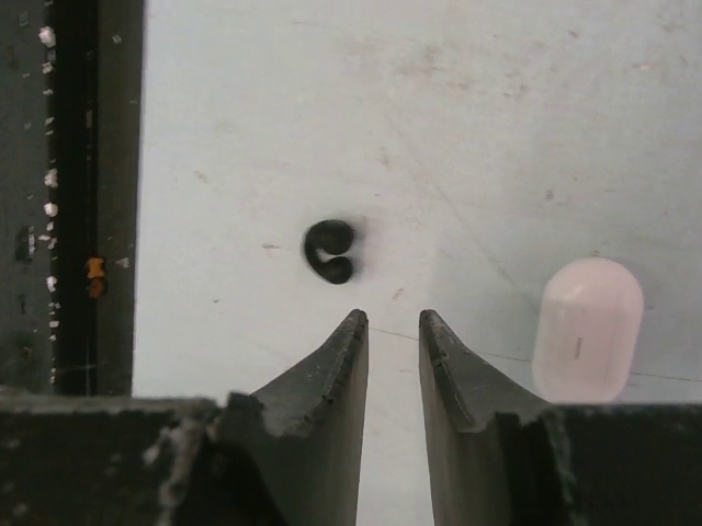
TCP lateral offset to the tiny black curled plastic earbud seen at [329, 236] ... Left 0.025 m
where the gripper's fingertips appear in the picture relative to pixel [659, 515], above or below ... Above
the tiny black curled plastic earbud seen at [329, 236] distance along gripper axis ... 0.051 m
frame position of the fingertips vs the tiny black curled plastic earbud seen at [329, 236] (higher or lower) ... Lower
